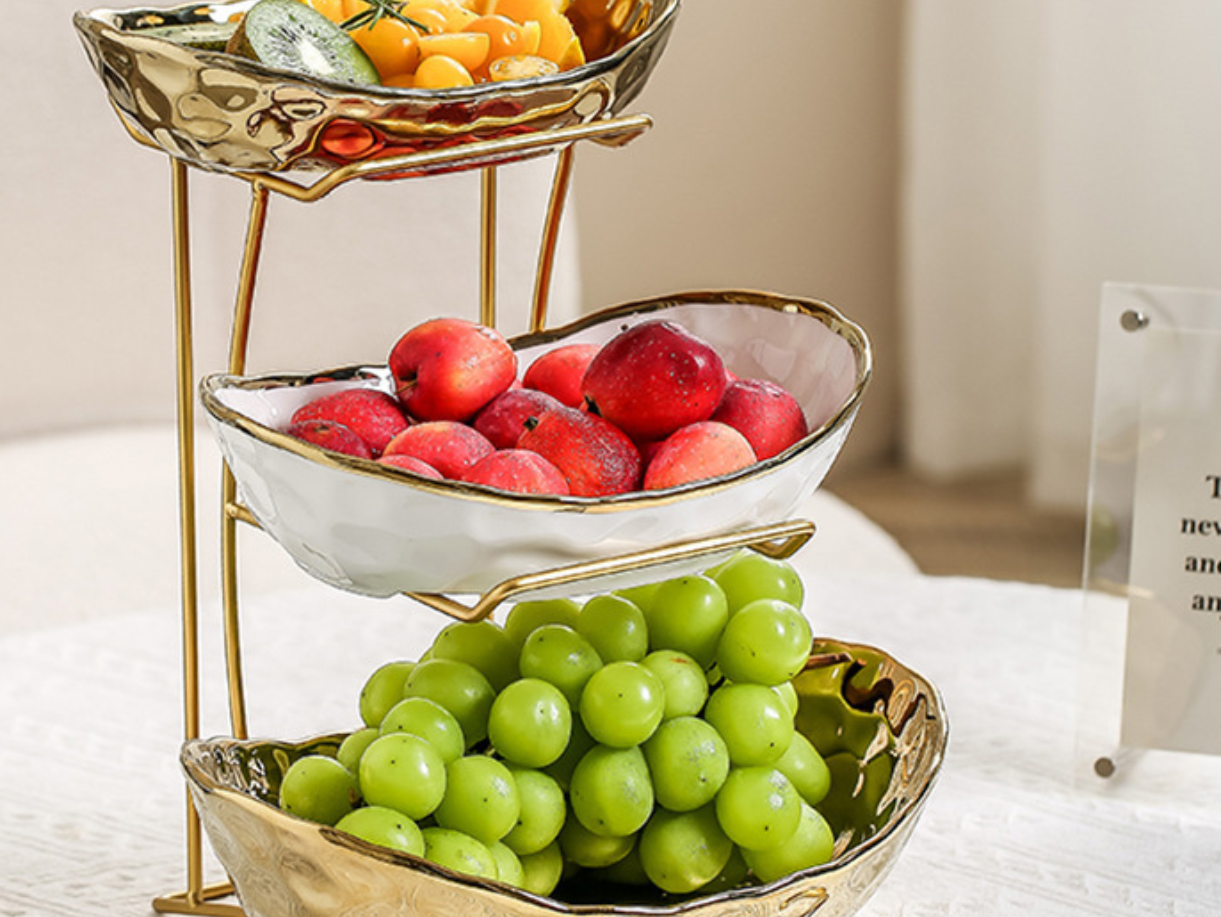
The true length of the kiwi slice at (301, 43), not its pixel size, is 0.052 m.
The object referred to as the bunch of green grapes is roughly 0.182 m long.
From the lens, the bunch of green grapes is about 1.029 m away.
